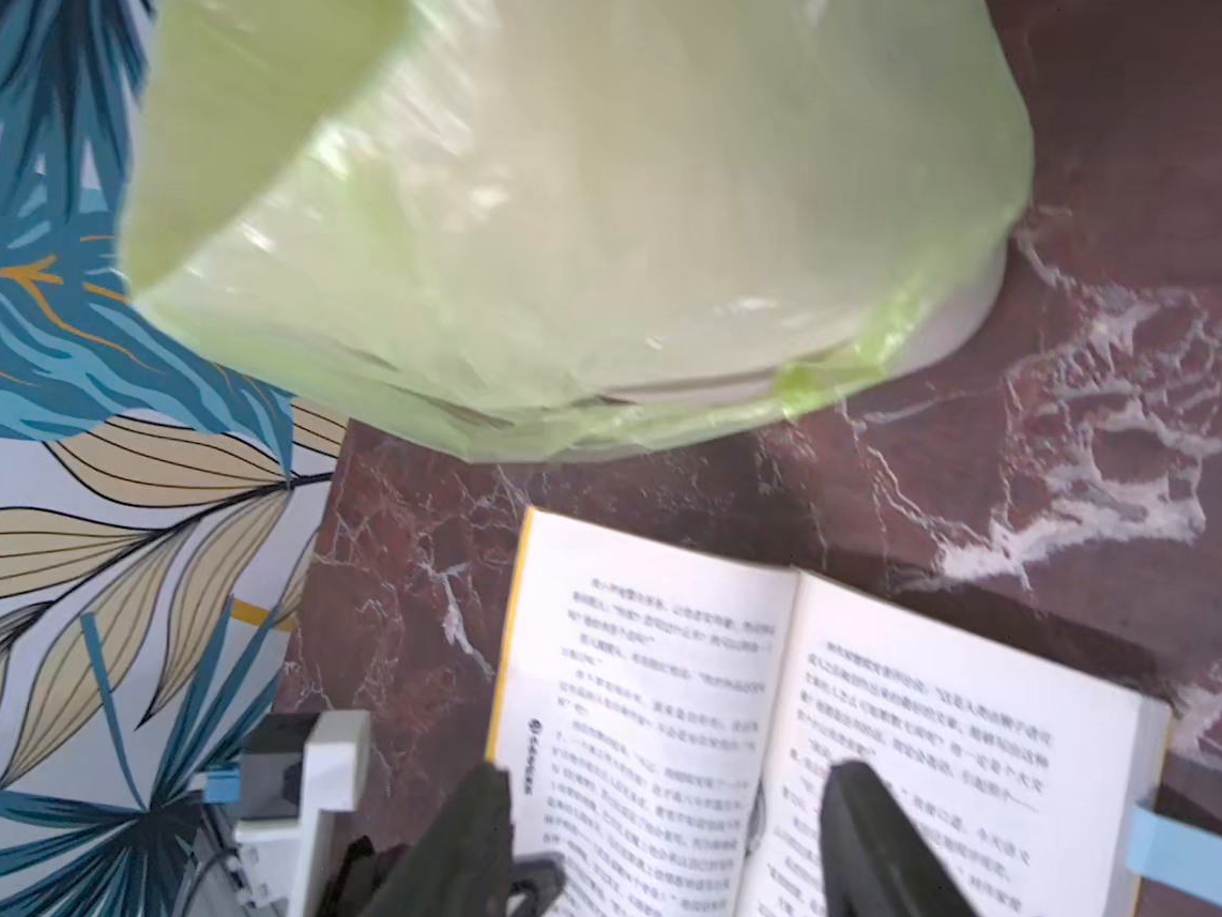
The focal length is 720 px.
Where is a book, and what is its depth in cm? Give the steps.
Pixel: (697, 678)
Endpoints: (488, 758), (1138, 881)
Size in the image = sqrt((1138 - 488)^2 + (881 - 758)^2) = 662 px
True size: about 26.5 cm
Depth = focal length * true size / size in the image = 720 * 26.5 / 662 = 28.8 cm
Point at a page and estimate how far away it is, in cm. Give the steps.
Pixel: (647, 629)
Endpoints: (491, 759), (753, 806)
Size in the image = sqrt((753 - 491)^2 + (806 - 759)^2) = 266 px
True size: about 12.6 cm
Depth = focal length * true size / size in the image = 720 * 12.6 / 266 = 34.1 cm
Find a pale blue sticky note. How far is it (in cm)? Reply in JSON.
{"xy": [1182, 857], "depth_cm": 23.6}
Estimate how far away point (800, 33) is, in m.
0.13
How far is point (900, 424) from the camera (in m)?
0.33
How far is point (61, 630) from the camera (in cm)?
57.9
